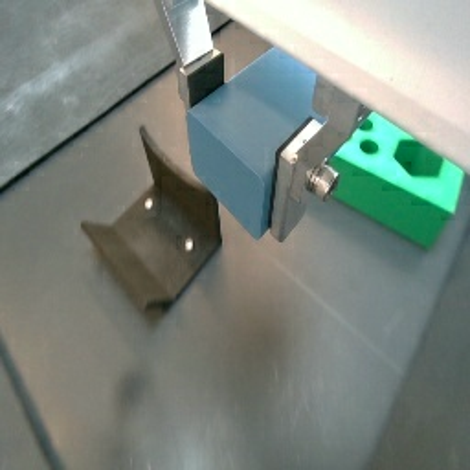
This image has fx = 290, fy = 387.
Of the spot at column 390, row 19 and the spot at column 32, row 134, the spot at column 32, row 134 is lower.
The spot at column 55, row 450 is 0cm above the table.
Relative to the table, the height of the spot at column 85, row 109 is 2cm.
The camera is 28cm above the table.
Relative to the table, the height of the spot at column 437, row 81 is 24cm.
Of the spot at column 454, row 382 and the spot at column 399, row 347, the spot at column 454, row 382 is higher.
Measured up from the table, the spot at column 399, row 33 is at 25cm.
